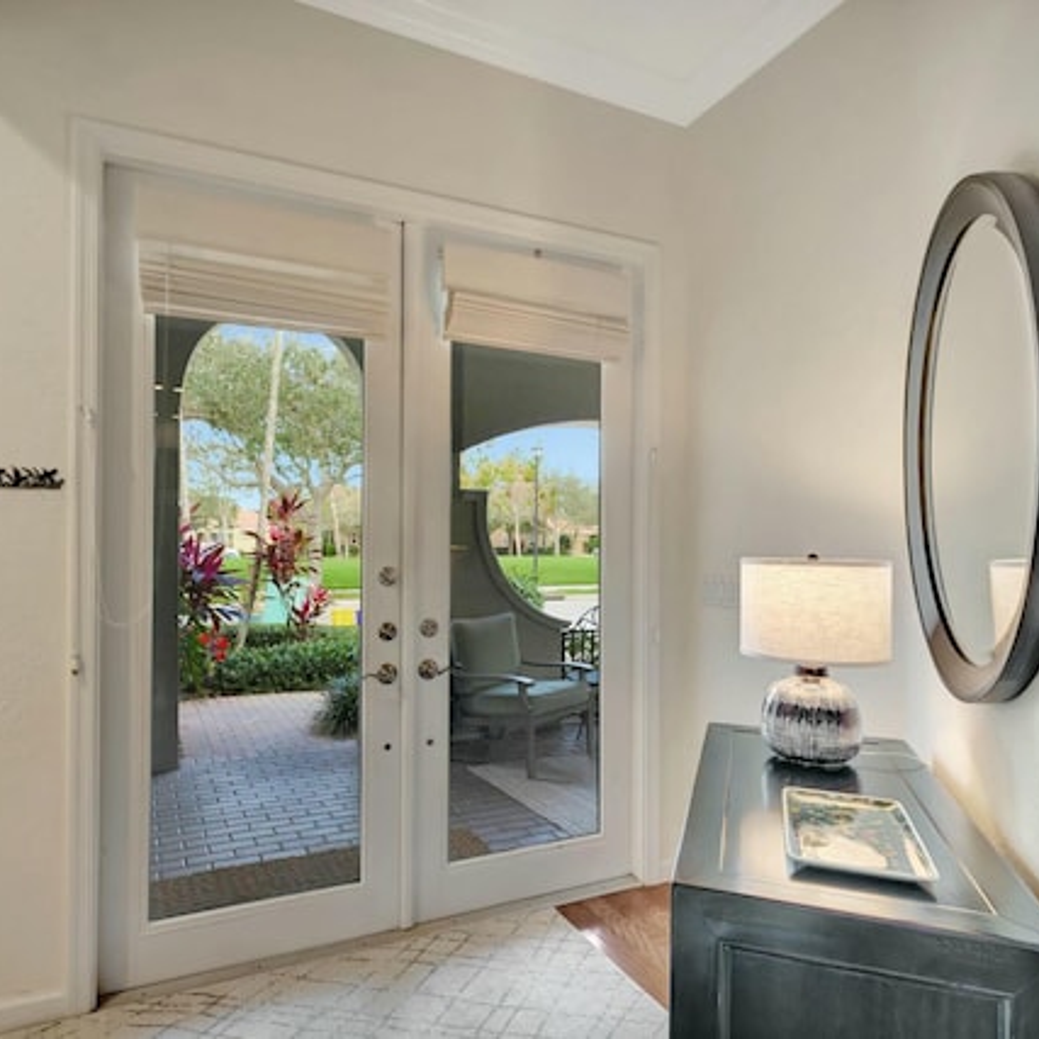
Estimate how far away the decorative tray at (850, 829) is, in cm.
128.9
